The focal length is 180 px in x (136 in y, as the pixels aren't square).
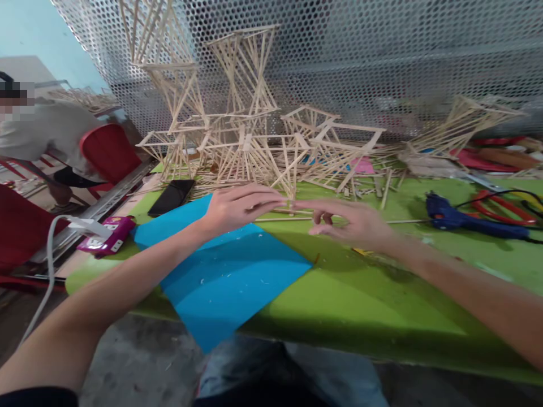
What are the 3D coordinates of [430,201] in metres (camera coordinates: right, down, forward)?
(0.304, -0.005, 0.414)

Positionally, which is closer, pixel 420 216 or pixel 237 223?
pixel 237 223

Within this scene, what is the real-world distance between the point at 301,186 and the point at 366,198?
0.142 metres

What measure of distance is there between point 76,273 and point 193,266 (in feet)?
0.716

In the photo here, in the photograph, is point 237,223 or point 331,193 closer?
point 237,223

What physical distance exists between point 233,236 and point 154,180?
35.2 cm

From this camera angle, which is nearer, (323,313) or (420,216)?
(323,313)

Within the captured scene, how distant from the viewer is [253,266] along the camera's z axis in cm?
29.0

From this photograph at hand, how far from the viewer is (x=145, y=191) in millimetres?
444

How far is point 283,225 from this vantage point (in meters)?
0.368

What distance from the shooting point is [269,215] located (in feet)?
1.274

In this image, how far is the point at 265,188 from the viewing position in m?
0.245

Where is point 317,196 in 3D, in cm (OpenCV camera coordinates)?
(10.3, -2.2, 44.7)

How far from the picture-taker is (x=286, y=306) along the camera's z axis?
25.5cm

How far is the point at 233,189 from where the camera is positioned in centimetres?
24.1

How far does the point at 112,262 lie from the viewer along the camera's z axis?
0.923 feet

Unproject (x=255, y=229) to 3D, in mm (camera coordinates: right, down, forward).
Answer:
(-33, 70, 351)

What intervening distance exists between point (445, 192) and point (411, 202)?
0.094 m

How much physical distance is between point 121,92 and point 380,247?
779 millimetres

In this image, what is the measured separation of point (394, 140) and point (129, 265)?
2.638ft

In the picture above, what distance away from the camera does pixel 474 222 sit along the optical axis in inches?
14.67
